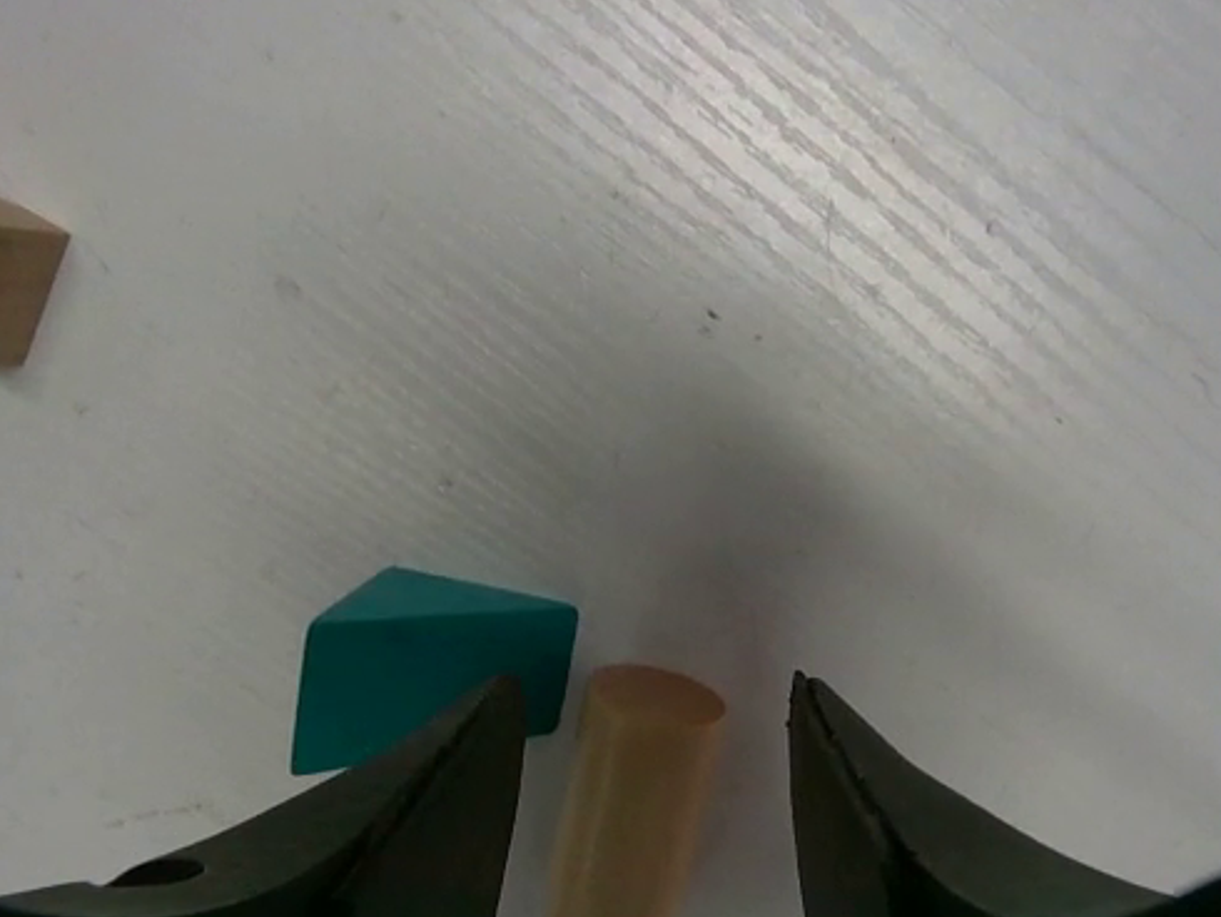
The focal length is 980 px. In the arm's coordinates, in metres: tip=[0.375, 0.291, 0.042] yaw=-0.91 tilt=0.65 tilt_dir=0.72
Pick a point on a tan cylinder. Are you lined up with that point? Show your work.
Tan cylinder: pixel (654, 723)
Spot straight below the gripper: (666, 653)
Error right in the picture: about 0.000 m
Error up in the picture: about -0.006 m
Picture right, in the arm's axes = (cos(yaw), sin(yaw)) = (cos(-0.91), sin(-0.91)) = (0.614, -0.790)
Picture up, in the arm's axes = (-sin(yaw), cos(yaw)) = (0.790, 0.614)
Move = error right * picture right + error up * picture up = 0.000 * (0.614, -0.790) + (-0.006) * (0.790, 0.614) = (-0.005, -0.004) m
New position = tip + move = (0.375, 0.291) + (-0.005, -0.004) = (0.370, 0.287) m
Length of the move = sqrt((-0.005)^2 + (-0.004)^2) = 0.006 m
Lined up (within 0.02 m)? 0.006 < 0.02, so yes
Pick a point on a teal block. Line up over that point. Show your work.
Teal block: pixel (414, 639)
Spot straight below the gripper: (666, 653)
Error right in the picture: about -0.038 m
Error up in the picture: about 0.007 m
Picture right, in the arm's axes = (cos(yaw), sin(yaw)) = (cos(-0.91), sin(-0.91)) = (0.614, -0.790)
Picture up, in the arm's axes = (-sin(yaw), cos(yaw)) = (0.790, 0.614)
Move = error right * picture right + error up * picture up = -0.038 * (0.614, -0.790) + 0.007 * (0.790, 0.614) = (-0.018, 0.034) m
New position = tip + move = (0.375, 0.291) + (-0.018, 0.034) = (0.357, 0.325) m
Length of the move = sqrt((-0.018)^2 + 0.034^2) = 0.038 m
Lined up before moving (within 0.02 m)? 0.038 >= 0.02, so no
